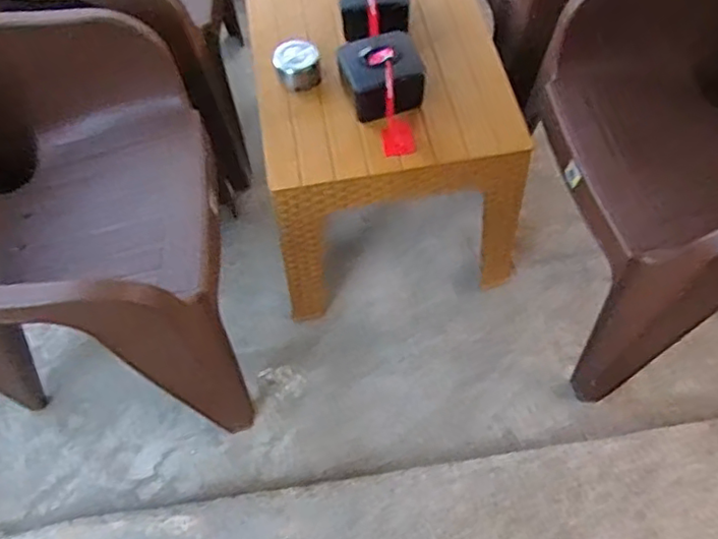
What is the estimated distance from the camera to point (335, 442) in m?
1.24

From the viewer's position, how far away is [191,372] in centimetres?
95.9

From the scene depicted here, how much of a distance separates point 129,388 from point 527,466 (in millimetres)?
822

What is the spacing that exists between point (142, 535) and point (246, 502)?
0.19 meters

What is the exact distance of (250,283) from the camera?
1.41 m

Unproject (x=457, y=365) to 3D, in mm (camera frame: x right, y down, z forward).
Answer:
(208, 204, 1320)

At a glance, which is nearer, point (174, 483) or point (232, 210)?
point (174, 483)

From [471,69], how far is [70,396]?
1042 mm

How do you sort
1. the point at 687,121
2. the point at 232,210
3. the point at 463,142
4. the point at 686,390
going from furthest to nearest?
1. the point at 232,210
2. the point at 686,390
3. the point at 687,121
4. the point at 463,142

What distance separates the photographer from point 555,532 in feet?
3.61

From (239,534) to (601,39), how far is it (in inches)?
44.61

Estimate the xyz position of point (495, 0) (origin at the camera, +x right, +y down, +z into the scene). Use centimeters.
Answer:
(29.0, -57.0, 131.6)

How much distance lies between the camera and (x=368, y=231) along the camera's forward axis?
1520 millimetres

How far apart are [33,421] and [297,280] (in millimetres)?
615

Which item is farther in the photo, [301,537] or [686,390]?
[686,390]

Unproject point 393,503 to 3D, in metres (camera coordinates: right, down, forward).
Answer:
(0.061, 0.420, 1.112)

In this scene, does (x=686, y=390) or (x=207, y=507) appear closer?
(x=207, y=507)

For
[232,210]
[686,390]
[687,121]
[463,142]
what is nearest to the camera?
[463,142]

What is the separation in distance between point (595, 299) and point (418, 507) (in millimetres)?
582

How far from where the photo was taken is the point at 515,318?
1367mm

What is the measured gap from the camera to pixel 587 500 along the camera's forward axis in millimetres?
1124

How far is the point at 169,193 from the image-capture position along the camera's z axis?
49.79 inches

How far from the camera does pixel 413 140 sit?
1035 mm
